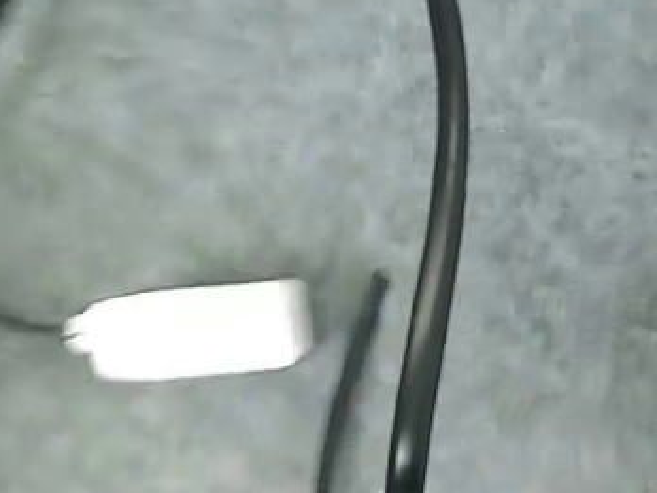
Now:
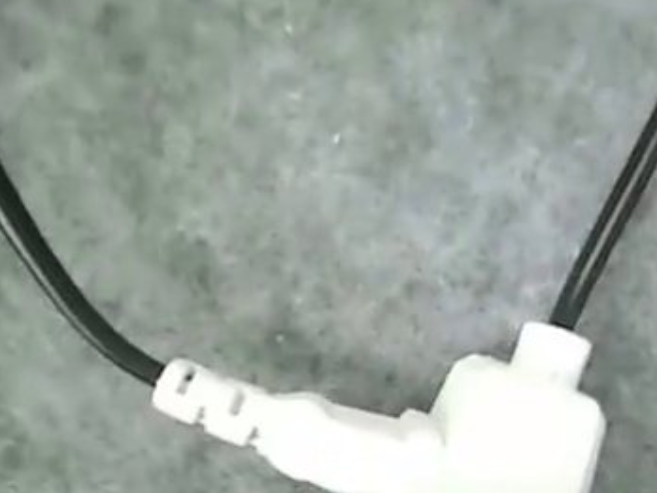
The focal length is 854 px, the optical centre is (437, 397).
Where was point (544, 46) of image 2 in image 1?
out of view
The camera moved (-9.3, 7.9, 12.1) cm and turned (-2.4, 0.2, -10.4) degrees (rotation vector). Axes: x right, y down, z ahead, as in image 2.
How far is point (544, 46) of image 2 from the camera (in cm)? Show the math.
In image 1: out of view, so can't triangulate
Estimated depth ≈ 13.1 cm
